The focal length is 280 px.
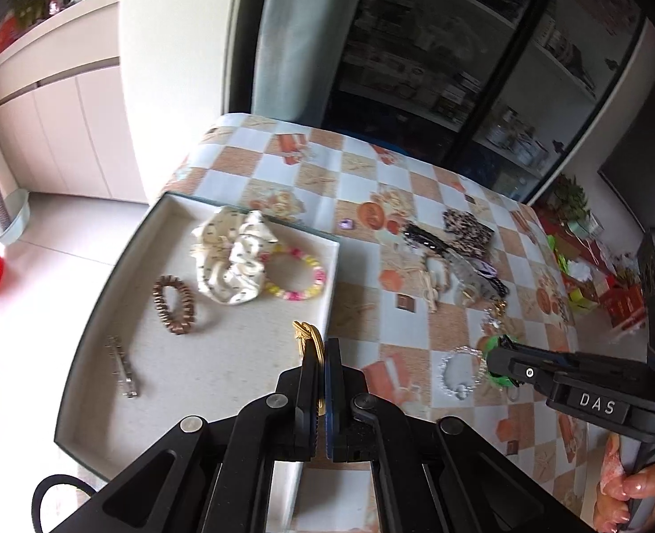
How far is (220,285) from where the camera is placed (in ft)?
0.805

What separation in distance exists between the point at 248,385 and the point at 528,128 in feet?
4.064

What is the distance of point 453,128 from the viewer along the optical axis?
2.571ft

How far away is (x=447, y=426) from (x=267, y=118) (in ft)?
1.785

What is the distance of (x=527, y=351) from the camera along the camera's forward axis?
0.526ft

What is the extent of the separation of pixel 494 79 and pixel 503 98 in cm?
21.6

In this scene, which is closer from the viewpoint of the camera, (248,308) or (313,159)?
(248,308)

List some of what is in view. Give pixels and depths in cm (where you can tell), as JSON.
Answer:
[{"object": "cream scrunchie", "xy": [231, 256], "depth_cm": 25.0}, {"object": "white tray", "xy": [115, 276], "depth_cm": 20.8}, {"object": "pink-and-yellow bead bracelet", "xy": [298, 274]}, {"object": "clear bead bracelet", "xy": [459, 372]}, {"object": "leopard clip", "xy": [468, 234], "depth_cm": 37.1}, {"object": "gold wire bracelet", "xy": [307, 337]}]

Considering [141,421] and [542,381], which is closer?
[542,381]

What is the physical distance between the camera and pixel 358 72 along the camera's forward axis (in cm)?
71.2

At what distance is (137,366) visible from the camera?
0.641 ft

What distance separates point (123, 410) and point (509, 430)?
1.414 ft

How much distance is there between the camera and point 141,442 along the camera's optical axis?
160 millimetres

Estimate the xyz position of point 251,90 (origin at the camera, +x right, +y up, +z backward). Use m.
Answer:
(-0.152, 0.361, -0.464)

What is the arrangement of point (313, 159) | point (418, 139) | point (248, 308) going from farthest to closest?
point (418, 139) → point (313, 159) → point (248, 308)

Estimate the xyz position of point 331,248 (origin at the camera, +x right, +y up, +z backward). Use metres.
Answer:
(0.004, 0.020, -0.305)

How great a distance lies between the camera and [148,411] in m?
0.178

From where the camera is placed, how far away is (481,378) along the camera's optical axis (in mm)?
282
